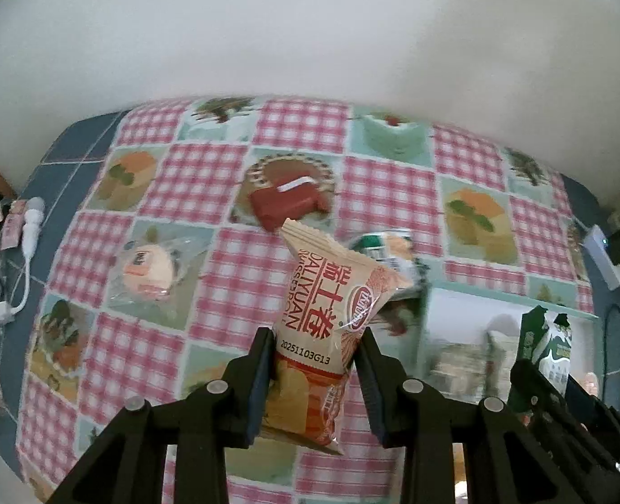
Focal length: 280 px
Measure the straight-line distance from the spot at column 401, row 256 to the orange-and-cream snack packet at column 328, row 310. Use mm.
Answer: 169
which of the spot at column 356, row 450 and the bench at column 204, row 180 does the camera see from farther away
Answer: bench at column 204, row 180
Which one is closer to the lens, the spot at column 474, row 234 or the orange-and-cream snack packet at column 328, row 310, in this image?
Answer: orange-and-cream snack packet at column 328, row 310
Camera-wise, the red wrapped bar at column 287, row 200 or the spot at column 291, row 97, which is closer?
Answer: red wrapped bar at column 287, row 200
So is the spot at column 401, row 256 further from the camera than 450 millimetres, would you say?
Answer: no
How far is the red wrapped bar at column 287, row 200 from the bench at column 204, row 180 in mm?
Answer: 125
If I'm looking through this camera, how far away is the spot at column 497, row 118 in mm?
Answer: 338
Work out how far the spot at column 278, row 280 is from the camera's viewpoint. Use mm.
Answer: 265
